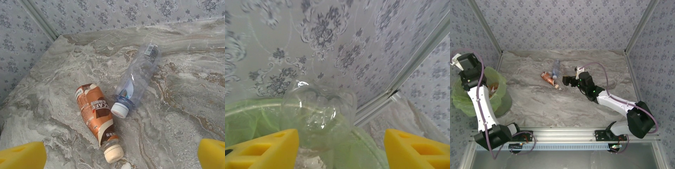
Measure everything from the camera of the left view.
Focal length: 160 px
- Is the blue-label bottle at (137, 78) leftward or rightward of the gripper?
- right
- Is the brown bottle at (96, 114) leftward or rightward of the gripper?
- left
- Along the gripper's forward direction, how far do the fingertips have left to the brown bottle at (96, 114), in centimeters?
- ~17.4 centimeters
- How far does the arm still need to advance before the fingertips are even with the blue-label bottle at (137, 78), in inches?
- ~9.1 inches
